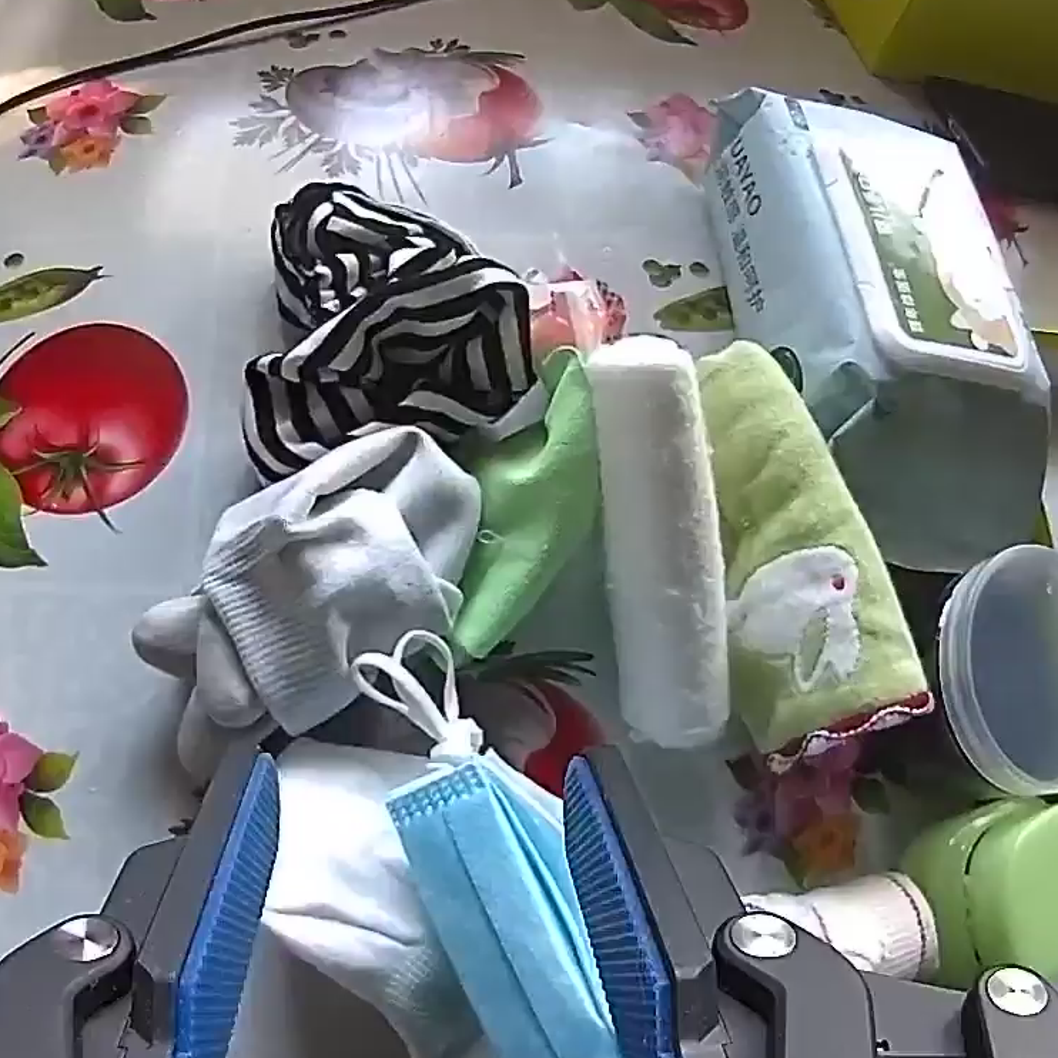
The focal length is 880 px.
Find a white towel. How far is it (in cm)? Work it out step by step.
Location: (660, 521)
Opposite edges: (606, 547), (719, 536)
Span in pixels = sqrt((719 - 606)^2 + (547 - 536)^2) = 114 px
Physical span: about 2.8 cm
Depth = focal length * physical span / span in pixels = 880 * 2.8 / 114 = 21.6 cm
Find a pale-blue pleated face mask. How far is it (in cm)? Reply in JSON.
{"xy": [478, 829], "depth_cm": 17.9}
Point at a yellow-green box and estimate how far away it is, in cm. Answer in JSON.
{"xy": [930, 6], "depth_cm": 31.1}
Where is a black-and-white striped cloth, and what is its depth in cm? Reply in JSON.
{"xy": [407, 327], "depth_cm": 23.3}
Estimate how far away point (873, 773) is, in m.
0.24
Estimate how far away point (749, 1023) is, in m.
0.07
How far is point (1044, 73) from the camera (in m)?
0.34
